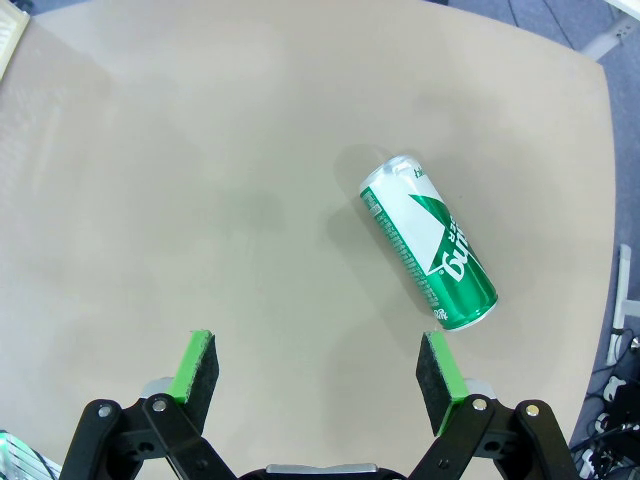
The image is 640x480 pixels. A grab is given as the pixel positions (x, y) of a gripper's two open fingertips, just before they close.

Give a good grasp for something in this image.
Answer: [[389, 268], [460, 221]]

